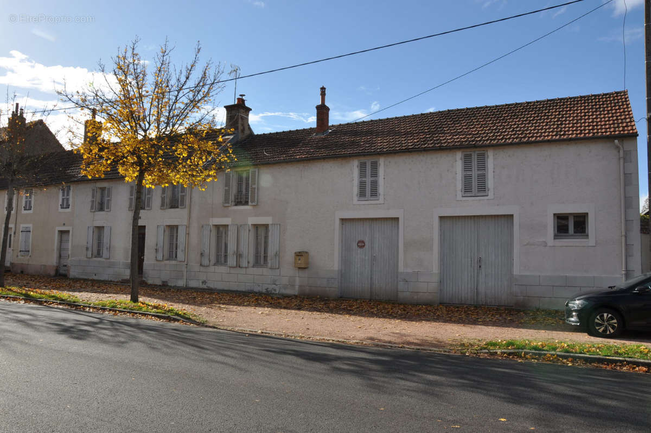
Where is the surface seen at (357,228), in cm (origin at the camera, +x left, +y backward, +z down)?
(-105, -1537, 41)

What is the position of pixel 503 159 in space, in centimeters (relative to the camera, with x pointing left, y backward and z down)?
(-515, -1338, -165)

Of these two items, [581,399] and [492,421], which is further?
[581,399]

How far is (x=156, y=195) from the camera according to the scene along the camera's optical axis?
779 inches

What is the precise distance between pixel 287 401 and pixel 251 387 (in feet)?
2.13

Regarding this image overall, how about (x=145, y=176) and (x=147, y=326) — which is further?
(x=145, y=176)

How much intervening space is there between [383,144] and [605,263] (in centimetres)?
729

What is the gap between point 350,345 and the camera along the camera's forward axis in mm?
8453

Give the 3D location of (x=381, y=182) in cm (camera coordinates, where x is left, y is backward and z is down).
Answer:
(-182, -1500, -109)

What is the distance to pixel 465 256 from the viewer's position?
13.7 m

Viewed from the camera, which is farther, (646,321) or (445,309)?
(445,309)

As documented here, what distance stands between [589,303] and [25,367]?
9682 mm

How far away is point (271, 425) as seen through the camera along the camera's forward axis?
4.12 m

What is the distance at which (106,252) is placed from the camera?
20969 mm

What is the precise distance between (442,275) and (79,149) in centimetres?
1083

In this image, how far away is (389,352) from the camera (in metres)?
7.72

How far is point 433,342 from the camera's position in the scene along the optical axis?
28.8 ft

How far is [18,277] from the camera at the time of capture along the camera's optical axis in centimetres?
2208

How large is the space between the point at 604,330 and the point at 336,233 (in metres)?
8.37

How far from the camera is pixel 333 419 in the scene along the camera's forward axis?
14.2 ft

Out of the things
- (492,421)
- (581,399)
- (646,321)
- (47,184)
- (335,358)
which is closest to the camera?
(492,421)

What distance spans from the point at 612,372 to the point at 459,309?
257 inches

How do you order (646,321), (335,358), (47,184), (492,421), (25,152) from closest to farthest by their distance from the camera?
(492,421) → (335,358) → (646,321) → (25,152) → (47,184)
